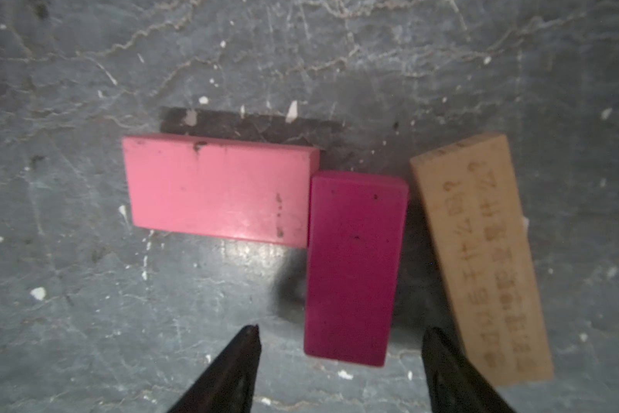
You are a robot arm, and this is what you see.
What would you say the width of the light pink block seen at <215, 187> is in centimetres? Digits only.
2.9
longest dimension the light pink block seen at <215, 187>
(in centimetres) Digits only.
6.0
